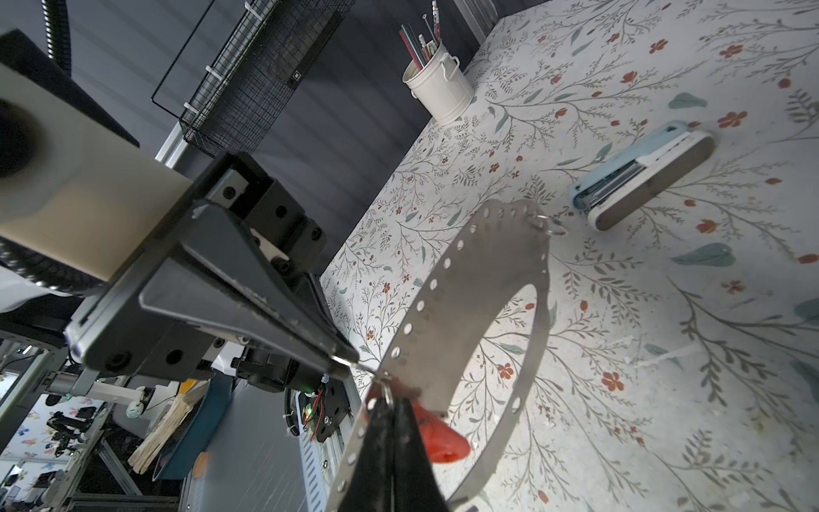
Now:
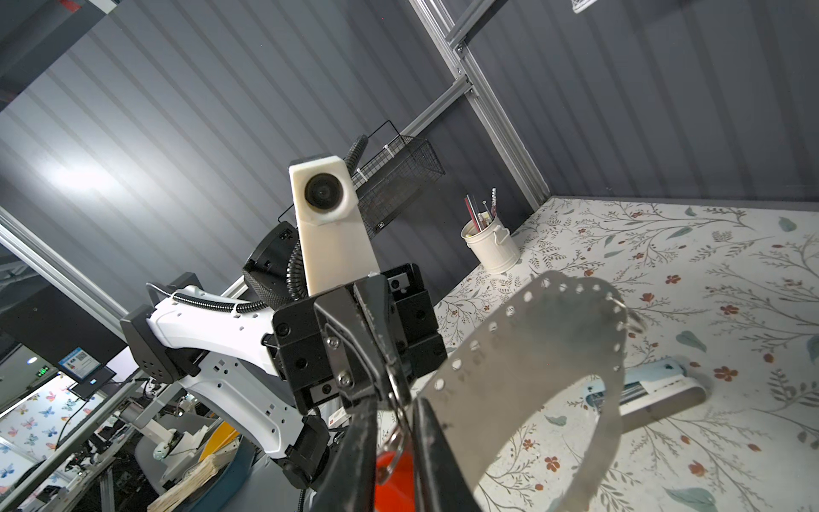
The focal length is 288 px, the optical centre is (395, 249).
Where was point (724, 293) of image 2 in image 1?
[723, 36]
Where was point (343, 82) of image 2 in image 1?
out of view
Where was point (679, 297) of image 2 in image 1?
[668, 62]
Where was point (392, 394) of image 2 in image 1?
moved
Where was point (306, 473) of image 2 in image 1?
[274, 379]
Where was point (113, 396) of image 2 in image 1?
[26, 372]
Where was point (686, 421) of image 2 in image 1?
[689, 184]
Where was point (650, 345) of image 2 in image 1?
[638, 124]
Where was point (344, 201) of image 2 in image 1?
moved
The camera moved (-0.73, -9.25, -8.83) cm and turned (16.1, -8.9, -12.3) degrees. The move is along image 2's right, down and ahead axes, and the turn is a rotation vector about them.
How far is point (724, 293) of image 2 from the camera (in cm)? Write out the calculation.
Same point in image 1: (723, 36)
Lens distortion: small, but non-square pixels can throw off triangulation
Depth: about 35.1 cm
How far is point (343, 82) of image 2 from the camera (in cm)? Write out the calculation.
Same point in image 1: out of view, so can't triangulate
Depth: about 69.7 cm
